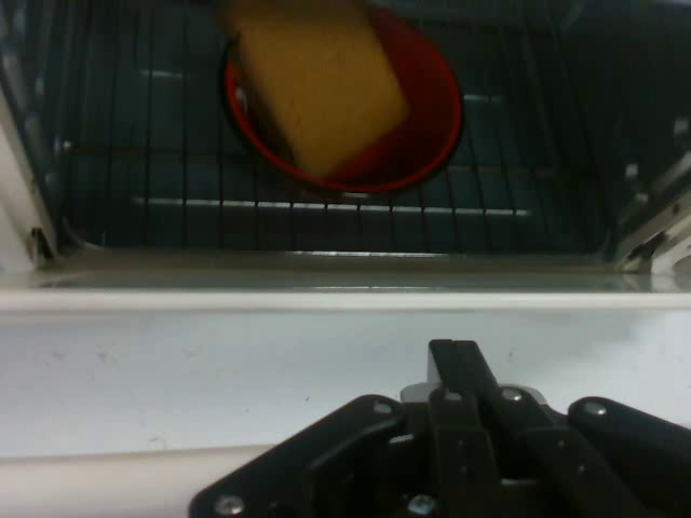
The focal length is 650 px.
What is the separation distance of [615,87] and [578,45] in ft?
0.247

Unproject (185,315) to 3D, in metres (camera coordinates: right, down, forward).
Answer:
(-0.111, 0.040, 0.450)

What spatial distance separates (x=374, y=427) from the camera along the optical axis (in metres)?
0.126

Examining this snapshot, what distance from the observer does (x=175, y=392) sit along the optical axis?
427 mm

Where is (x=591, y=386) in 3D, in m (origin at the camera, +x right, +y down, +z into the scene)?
(0.182, 0.096, 0.491)

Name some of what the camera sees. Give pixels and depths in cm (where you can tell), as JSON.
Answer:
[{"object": "yellow sponge", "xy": [320, 80], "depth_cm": 40.5}, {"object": "red bowl", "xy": [427, 130], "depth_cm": 42.8}, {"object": "wire rack", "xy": [140, 173]}]

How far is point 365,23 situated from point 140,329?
25.0cm

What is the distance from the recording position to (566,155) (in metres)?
0.519

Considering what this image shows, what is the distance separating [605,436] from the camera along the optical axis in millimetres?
131

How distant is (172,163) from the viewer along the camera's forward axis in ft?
1.573

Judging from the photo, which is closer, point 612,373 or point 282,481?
point 282,481

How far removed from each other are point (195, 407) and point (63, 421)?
79mm

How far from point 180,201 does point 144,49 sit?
5.42 inches

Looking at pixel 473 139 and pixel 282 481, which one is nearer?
pixel 282 481

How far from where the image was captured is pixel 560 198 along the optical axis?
0.523 m

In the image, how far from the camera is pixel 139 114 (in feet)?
1.605

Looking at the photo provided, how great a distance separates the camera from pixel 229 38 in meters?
0.392
